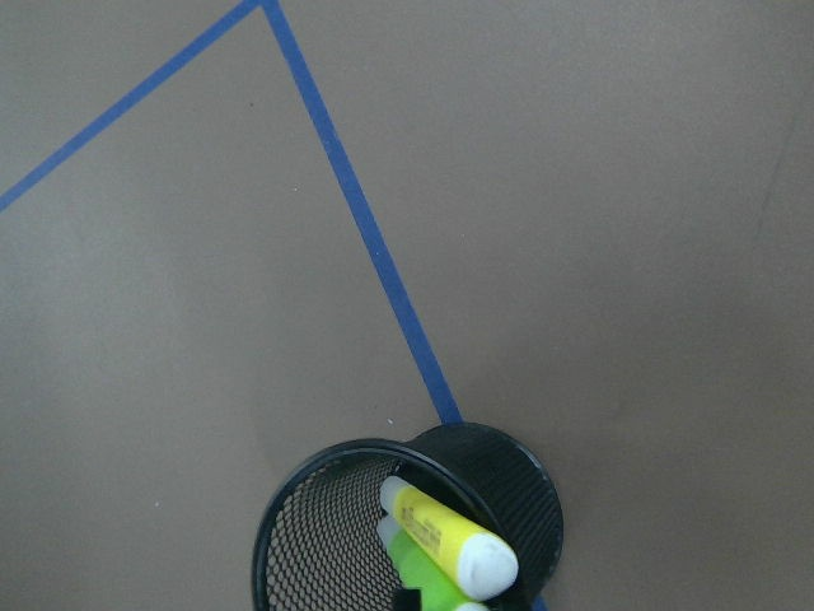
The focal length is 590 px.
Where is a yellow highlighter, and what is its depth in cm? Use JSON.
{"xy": [476, 559], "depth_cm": 14.6}
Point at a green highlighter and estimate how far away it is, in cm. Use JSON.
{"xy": [420, 573], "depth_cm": 17.5}
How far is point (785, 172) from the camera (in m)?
0.231
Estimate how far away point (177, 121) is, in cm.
35.0
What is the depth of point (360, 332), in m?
0.293
